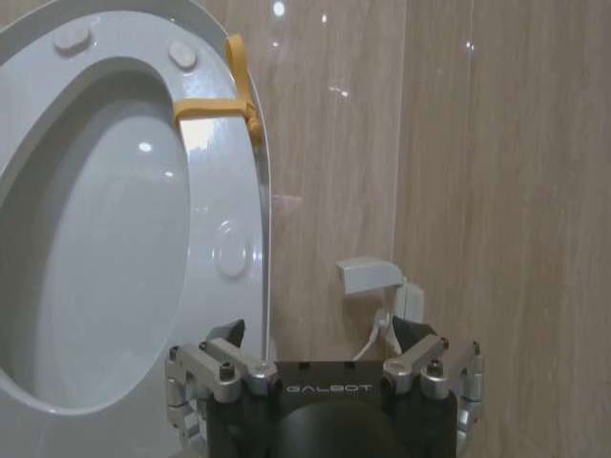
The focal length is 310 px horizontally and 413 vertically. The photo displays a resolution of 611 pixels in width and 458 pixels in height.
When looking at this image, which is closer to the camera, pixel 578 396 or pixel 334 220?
pixel 578 396

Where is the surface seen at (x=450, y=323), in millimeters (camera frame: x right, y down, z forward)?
(249, 117, 533)

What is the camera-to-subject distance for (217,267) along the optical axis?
29.3 cm

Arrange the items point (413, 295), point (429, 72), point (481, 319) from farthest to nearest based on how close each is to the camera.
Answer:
point (429, 72) > point (413, 295) > point (481, 319)

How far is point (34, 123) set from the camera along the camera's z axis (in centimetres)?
33.5

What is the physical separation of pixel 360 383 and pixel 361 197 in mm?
576

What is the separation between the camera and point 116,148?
1.253ft

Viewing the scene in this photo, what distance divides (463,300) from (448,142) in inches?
8.37

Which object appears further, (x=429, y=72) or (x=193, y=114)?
(x=429, y=72)

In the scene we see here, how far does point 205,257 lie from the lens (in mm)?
294

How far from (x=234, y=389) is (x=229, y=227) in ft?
0.642

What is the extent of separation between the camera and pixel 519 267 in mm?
389

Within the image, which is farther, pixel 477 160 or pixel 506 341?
pixel 477 160

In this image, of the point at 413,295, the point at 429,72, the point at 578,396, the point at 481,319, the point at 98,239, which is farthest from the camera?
the point at 429,72

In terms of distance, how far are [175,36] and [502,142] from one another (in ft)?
1.478

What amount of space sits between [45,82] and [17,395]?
10.01 inches

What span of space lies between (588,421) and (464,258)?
0.745ft

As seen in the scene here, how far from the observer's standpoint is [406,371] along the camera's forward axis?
0.122m

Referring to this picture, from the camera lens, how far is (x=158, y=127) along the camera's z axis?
15.48 inches

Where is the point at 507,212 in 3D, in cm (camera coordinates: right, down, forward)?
(27.0, -2.2, 41.2)

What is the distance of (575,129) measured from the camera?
1.061ft

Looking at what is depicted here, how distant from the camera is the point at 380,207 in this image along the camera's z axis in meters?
0.686

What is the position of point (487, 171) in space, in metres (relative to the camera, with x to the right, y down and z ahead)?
(0.267, -0.070, 0.453)
